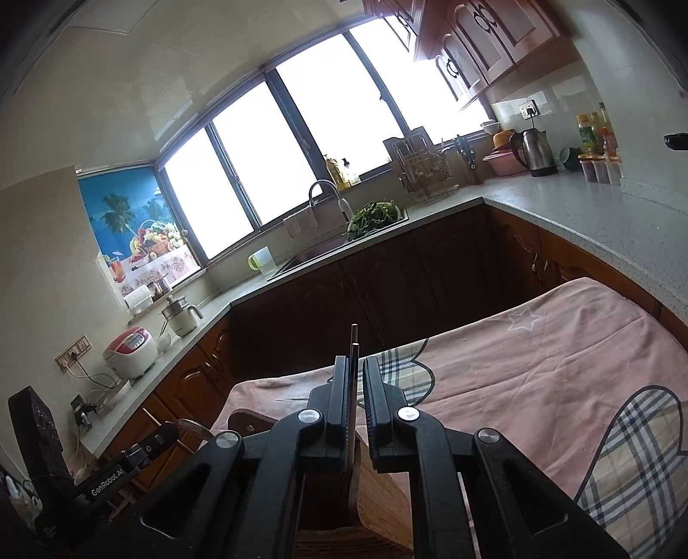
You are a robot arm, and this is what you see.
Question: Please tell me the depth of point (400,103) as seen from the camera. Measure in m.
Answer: 1.44

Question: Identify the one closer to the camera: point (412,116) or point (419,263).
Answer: point (419,263)

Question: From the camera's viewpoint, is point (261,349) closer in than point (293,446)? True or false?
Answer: False.

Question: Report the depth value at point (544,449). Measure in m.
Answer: 0.17

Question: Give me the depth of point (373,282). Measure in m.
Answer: 1.23

